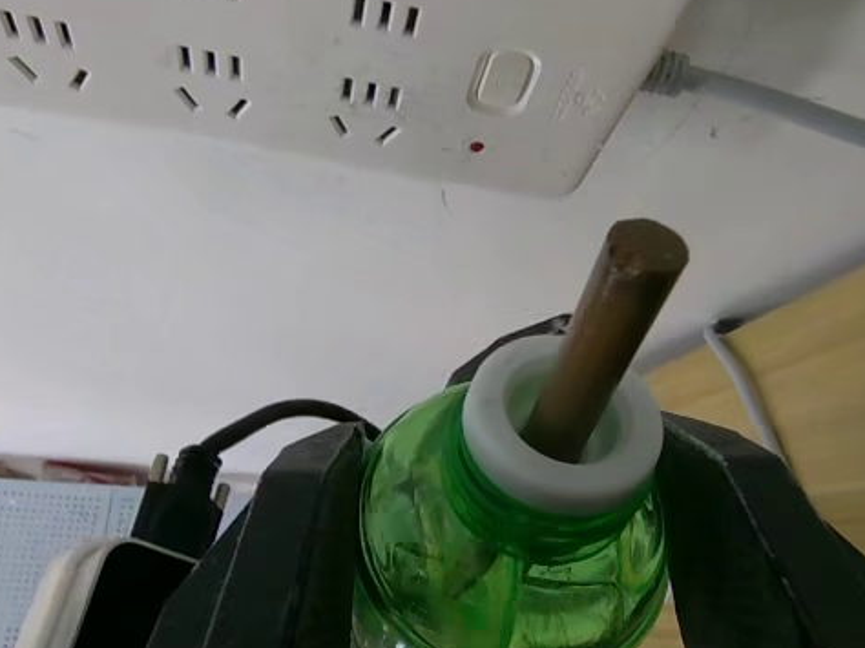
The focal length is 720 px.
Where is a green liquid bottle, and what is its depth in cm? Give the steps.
Location: (511, 577)
Endpoints: (360, 533), (661, 533)
Span in pixels = 661 - 360 = 301 px
Real span: about 3.7 cm
Depth = focal length * real span / span in pixels = 720 * 3.7 / 301 = 8.9 cm
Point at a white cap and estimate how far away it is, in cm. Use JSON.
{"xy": [621, 453], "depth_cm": 7.8}
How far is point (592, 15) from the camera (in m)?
0.18
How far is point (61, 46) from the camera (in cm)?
19.1
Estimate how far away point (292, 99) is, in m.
0.21
